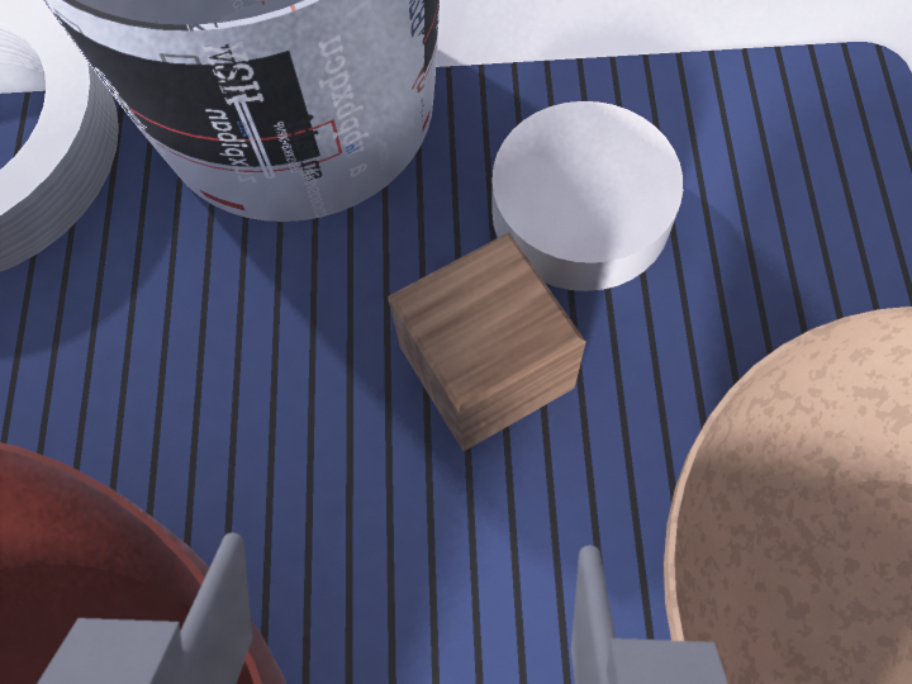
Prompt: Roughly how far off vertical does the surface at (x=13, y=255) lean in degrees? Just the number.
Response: 0

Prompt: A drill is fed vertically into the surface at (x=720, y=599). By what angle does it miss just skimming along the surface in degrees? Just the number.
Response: 54

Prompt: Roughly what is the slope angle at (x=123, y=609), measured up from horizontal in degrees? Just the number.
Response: 0

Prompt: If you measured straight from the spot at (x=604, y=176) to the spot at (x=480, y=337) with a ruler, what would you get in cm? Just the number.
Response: 7

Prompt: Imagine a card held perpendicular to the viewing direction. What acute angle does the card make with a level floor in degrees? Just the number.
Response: 23

